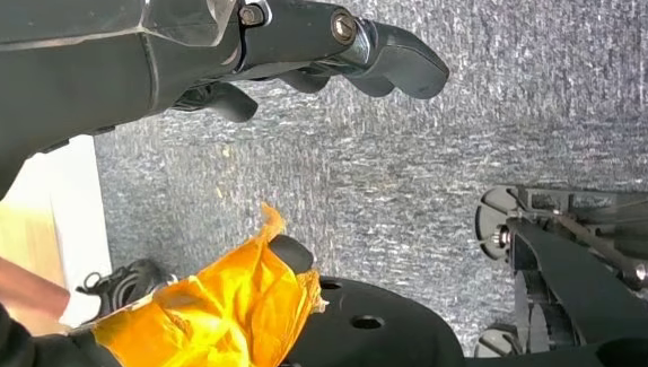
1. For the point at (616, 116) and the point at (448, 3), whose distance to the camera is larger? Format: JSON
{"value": "point at (448, 3)"}
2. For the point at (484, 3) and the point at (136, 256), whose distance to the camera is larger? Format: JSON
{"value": "point at (136, 256)"}
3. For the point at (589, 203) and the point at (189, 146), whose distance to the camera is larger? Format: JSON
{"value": "point at (189, 146)"}
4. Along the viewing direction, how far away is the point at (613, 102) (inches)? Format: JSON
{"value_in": 22.2}
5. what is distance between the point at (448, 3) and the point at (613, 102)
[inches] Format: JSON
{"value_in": 9.6}
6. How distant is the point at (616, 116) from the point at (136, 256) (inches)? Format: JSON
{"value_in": 45.5}
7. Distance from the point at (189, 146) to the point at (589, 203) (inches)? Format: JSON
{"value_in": 31.4}
